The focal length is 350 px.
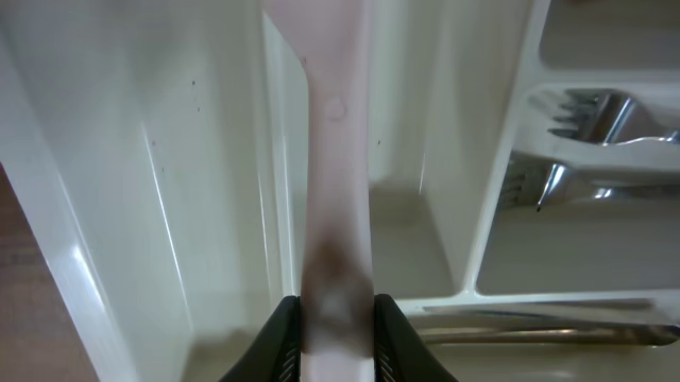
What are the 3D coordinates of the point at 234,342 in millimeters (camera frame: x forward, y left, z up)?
(227, 71, -100)

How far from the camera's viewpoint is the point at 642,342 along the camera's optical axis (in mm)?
252

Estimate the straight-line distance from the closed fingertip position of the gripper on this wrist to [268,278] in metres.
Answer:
0.119

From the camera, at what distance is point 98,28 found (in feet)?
0.462

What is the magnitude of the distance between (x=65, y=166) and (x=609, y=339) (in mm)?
359

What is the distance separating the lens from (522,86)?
0.117 m

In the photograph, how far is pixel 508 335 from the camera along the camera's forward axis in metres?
0.237

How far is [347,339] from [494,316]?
0.185 m

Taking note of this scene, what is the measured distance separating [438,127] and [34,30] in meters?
0.177

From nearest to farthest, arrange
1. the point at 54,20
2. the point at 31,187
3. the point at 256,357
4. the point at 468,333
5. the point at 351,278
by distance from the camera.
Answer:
the point at 256,357
the point at 351,278
the point at 54,20
the point at 31,187
the point at 468,333

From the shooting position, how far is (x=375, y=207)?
18.7 cm

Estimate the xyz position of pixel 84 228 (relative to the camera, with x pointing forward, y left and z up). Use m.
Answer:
(0.182, 0.137, -0.020)

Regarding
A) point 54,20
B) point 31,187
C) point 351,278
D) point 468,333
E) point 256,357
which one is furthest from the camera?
point 468,333

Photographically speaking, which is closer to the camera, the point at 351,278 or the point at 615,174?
the point at 351,278

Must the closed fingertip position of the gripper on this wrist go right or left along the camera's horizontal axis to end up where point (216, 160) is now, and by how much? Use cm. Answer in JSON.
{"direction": "left", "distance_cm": 6.1}

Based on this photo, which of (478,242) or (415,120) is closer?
(478,242)

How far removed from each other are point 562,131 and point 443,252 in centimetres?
8.8

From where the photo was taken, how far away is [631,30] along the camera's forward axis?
144mm

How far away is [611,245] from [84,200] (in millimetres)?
275

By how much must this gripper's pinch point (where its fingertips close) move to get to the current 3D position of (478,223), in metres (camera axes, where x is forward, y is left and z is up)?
(0.047, -0.058, 0.021)

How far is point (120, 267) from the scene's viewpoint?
195 mm

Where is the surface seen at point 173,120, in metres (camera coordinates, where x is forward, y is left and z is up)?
(0.160, 0.078, 0.033)

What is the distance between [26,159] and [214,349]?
152 millimetres

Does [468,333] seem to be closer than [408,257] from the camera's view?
No

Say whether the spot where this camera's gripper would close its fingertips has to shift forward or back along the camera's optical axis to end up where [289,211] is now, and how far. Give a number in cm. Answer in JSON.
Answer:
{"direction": "forward", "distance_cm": 9.1}

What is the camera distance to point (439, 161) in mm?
170

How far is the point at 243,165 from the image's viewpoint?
6.77 inches
